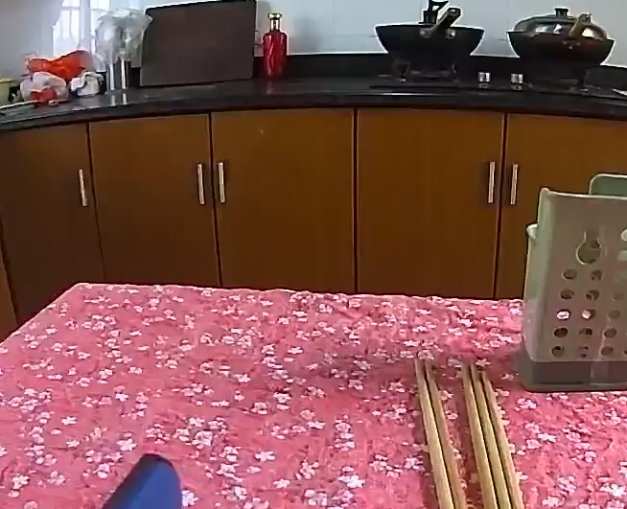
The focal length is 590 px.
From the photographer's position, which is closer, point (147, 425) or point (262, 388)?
point (147, 425)

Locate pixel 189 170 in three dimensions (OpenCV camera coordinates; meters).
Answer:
(-0.340, -0.228, 1.567)

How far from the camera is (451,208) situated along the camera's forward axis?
1.50 m

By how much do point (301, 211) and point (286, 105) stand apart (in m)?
0.28

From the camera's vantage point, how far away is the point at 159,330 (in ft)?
1.65

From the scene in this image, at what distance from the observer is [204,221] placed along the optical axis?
1.61 meters

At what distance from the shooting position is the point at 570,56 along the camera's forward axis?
1509 mm

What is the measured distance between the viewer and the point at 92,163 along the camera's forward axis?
5.262ft

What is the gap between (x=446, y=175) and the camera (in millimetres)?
1477

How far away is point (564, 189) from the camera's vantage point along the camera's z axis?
4.726 feet

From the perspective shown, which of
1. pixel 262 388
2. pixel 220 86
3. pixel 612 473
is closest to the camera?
pixel 612 473

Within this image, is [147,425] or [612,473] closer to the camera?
[612,473]

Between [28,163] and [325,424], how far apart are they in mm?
1598

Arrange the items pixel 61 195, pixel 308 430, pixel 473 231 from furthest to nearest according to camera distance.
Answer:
pixel 61 195
pixel 473 231
pixel 308 430

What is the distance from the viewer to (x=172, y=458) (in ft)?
1.10

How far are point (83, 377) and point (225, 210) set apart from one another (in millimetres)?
1183

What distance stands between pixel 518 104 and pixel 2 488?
4.564 ft

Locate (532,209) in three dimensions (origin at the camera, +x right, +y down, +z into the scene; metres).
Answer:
(0.570, -0.124, 1.471)

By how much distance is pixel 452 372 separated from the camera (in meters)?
0.42

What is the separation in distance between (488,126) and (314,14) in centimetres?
84.3

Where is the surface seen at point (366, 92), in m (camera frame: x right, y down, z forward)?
(0.126, -0.413, 1.463)

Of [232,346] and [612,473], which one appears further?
[232,346]

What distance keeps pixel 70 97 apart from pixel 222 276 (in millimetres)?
978
